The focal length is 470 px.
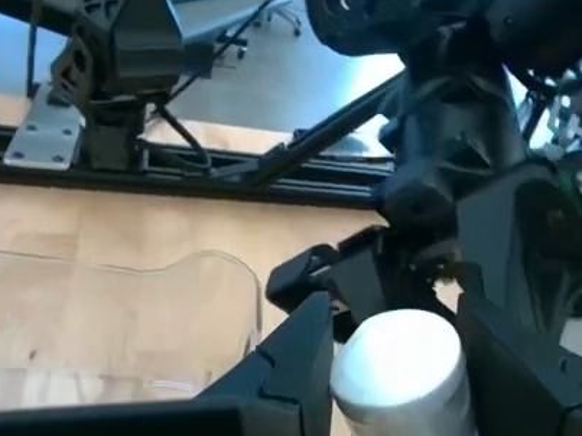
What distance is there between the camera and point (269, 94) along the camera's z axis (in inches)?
106.49

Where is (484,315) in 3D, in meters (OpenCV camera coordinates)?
(0.038, 0.019, 0.087)

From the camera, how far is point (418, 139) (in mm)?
179

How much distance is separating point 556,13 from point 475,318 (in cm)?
14.5

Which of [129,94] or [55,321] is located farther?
[129,94]

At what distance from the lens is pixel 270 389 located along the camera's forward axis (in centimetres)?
6.4

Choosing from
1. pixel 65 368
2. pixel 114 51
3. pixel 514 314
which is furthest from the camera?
pixel 114 51

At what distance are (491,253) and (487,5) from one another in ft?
0.40

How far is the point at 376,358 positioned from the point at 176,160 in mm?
445

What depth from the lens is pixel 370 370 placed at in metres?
0.08

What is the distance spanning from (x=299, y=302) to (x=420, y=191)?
0.07m

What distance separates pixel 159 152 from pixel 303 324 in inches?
17.38

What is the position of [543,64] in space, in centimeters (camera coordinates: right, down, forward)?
(10.5, -6.4, 18.3)

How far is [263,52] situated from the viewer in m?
3.36

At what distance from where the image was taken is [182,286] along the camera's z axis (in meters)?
0.39

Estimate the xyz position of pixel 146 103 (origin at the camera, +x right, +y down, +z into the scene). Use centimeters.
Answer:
(-13.0, -10.5, 45.2)

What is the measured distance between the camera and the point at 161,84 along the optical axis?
16.99 inches

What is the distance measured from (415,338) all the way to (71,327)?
1.018 ft

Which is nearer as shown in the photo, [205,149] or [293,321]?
[293,321]

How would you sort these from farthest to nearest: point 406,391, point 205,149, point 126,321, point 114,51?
1. point 205,149
2. point 114,51
3. point 126,321
4. point 406,391

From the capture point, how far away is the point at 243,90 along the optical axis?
2688 mm

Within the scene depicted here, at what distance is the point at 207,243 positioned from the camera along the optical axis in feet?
1.46

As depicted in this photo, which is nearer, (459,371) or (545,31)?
(459,371)
